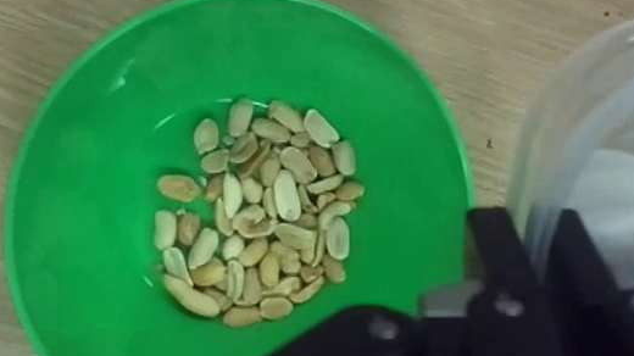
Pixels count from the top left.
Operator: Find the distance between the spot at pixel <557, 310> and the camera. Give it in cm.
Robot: 14.8 cm
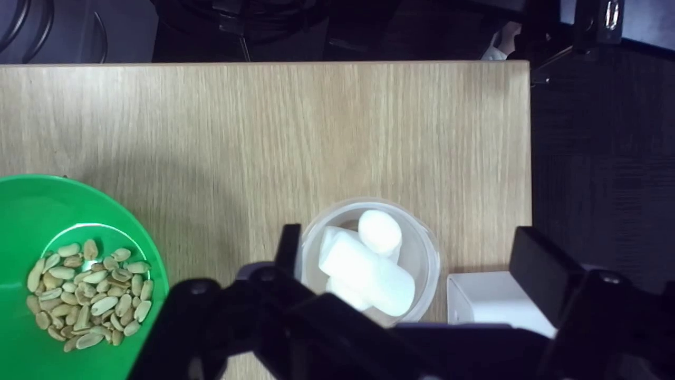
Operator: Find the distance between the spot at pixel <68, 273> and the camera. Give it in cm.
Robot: 28.4 cm
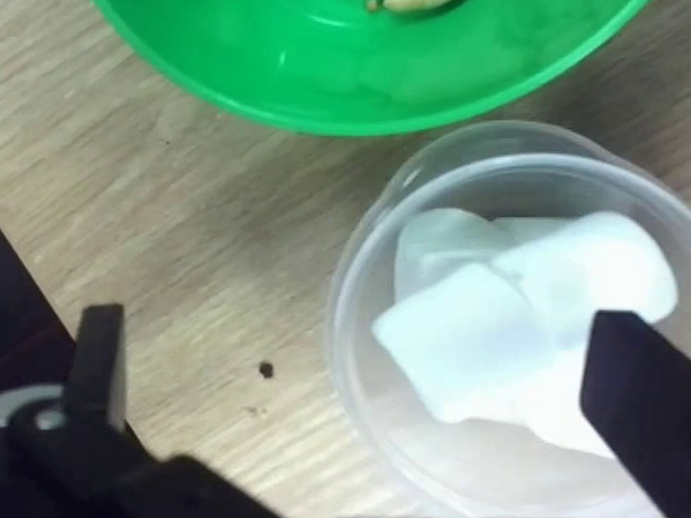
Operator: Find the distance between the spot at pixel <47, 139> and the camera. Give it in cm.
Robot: 27.1 cm
